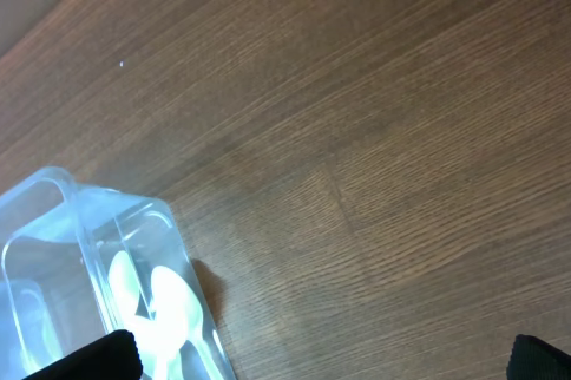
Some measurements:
- Which way to the spoon container @ (67, 294) from the tool tip, left or right? Reply in plain English.
- For alignment with the spoon container @ (67, 294), the direction of travel is left.
- Checking: how far is the spoon container @ (67, 294) from my camera right now? Report lengths in cm. Reply in plain English.
- Relative to the camera, the spoon container @ (67, 294) sits at a depth of 36 cm.
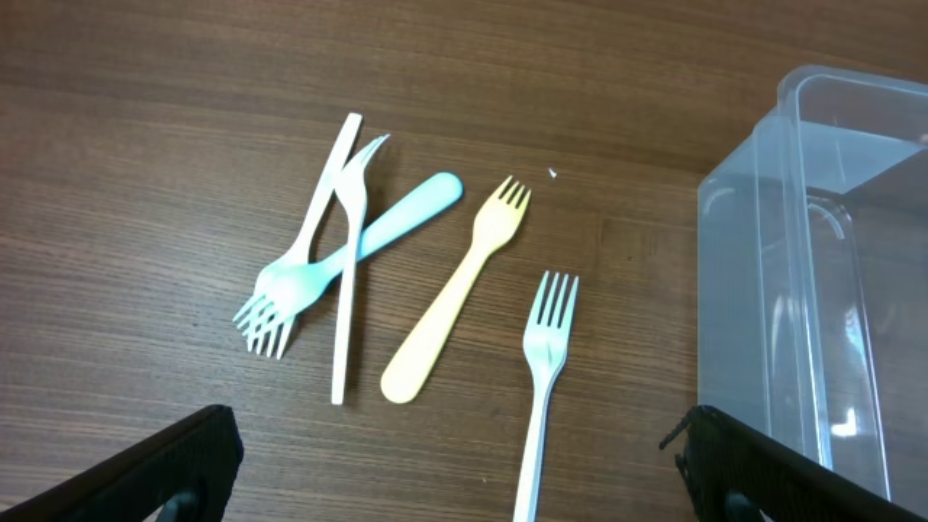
- Which way to the blue fork @ (413, 208) from the tool tip, left or right? Reply in plain English.
- For alignment with the blue fork @ (413, 208), the direction of travel is left.
- Checking: how far is the white fork @ (544, 377) from my camera right now? Report lengths in cm. Reply in plain English.
- Relative to the camera, the white fork @ (544, 377) sits at a depth of 27 cm.
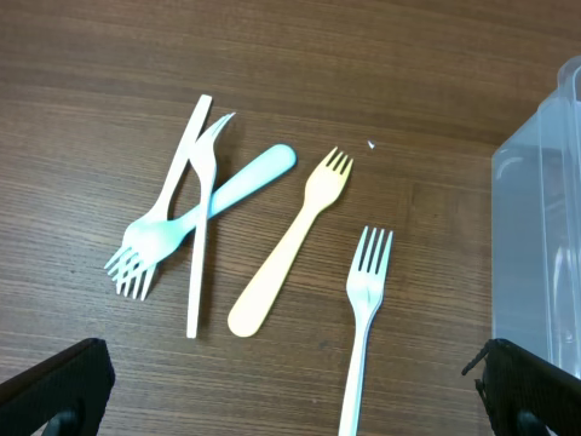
- Which way to the white knife @ (196, 285) from the tool tip, left or right? Reply in plain English.
- For alignment with the white knife @ (196, 285), the direction of travel is left.
- Checking: how far is the white fork @ (362, 316) from my camera right now? Report lengths in cm. Reply in plain English.
- Relative to the camera, the white fork @ (362, 316) sits at a depth of 27 cm.
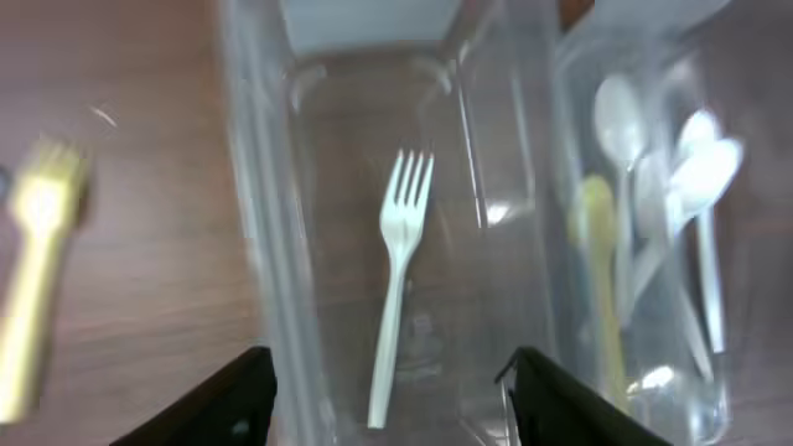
- Which way to the yellowish fork @ (36, 268) from the tool tip, left or right? Reply in plain English.
- For alignment with the yellowish fork @ (36, 268), the direction of travel is left.
- Checking: how far is the yellowish fork @ (36, 268) from my camera right now? Report lengths in cm. Reply in plain English.
- Relative to the camera, the yellowish fork @ (36, 268) sits at a depth of 22 cm.
